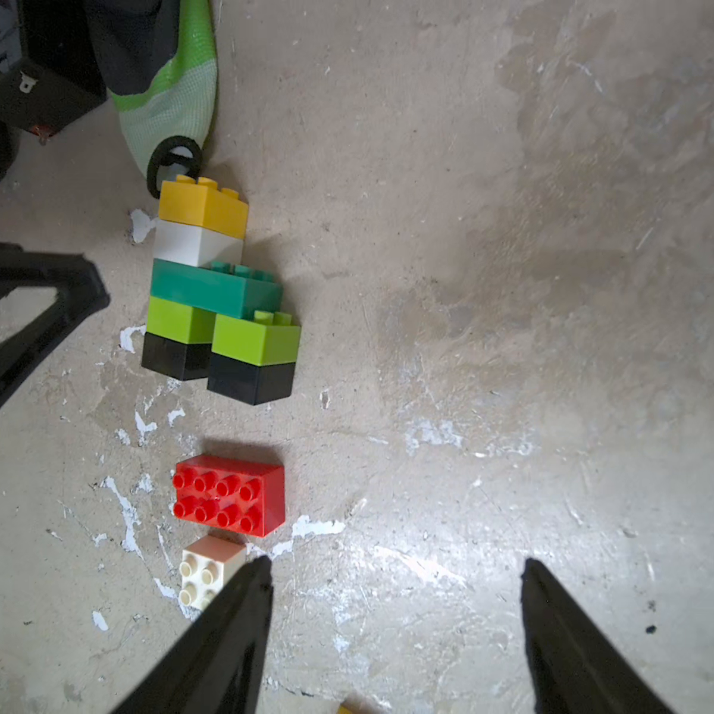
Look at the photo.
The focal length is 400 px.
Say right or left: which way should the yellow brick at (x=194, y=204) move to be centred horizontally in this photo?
right
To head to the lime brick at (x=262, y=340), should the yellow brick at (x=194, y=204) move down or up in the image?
down
